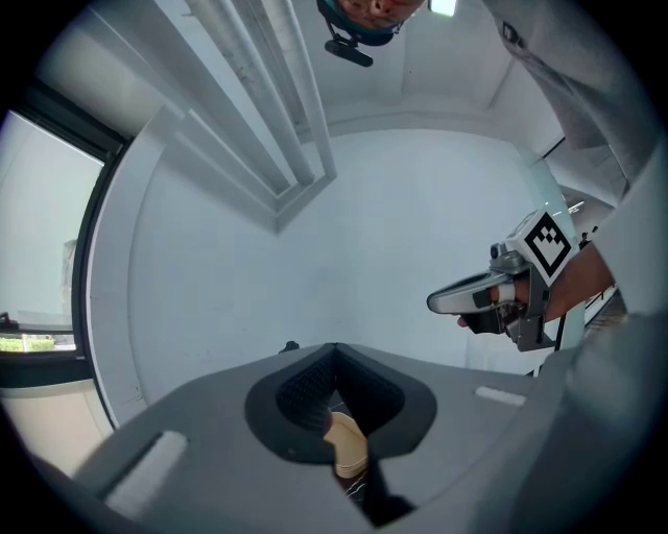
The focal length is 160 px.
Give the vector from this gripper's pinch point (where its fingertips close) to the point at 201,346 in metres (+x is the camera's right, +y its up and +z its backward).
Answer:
(-0.515, -0.257, -0.352)

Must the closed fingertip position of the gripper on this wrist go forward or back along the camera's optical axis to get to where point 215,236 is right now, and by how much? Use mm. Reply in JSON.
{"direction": "forward", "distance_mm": 512}

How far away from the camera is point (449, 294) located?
153 millimetres

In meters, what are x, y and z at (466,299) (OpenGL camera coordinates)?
(0.141, -0.036, -0.137)

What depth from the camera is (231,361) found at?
1.898ft

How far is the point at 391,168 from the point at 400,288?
38.20 inches

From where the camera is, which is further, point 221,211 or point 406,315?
point 406,315

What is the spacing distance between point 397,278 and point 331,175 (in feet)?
3.163

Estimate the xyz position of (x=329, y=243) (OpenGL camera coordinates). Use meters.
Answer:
(-0.032, 0.168, -1.142)

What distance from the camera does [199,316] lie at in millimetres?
488

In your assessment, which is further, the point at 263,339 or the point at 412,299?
the point at 412,299

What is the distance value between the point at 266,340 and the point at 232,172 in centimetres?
102.7

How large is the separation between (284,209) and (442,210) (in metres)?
1.262

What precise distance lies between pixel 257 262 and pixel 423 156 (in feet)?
5.157

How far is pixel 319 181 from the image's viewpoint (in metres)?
1.243

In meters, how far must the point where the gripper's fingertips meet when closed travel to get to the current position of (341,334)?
1.017

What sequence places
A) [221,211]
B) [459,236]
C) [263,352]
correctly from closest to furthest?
1. [221,211]
2. [263,352]
3. [459,236]

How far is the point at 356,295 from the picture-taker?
1.053 metres

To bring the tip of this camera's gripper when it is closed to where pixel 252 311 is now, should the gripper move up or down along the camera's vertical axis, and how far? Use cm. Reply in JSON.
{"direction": "down", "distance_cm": 19.7}

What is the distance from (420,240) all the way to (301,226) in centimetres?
89.5

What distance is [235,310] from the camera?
683mm

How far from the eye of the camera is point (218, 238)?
0.642 metres

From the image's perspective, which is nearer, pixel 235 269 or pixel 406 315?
pixel 235 269

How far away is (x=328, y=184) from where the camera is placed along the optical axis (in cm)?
122.2

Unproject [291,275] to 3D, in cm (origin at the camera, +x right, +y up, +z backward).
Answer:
(-31.7, -7.2, -116.4)

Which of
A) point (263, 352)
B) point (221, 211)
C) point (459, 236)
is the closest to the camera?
point (221, 211)

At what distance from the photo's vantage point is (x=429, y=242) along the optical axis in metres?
0.998
